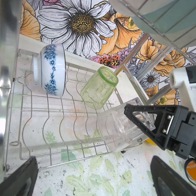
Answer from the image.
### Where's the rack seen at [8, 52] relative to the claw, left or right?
left

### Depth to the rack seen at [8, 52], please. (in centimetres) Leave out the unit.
10.2

